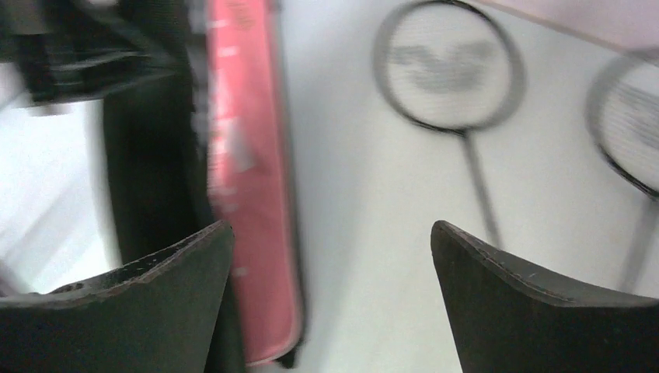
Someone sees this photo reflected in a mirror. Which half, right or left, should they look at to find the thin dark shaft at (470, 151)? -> Left
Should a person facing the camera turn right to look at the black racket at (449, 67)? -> No
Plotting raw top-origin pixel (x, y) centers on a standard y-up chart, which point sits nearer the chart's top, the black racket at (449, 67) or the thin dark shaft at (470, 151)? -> The thin dark shaft
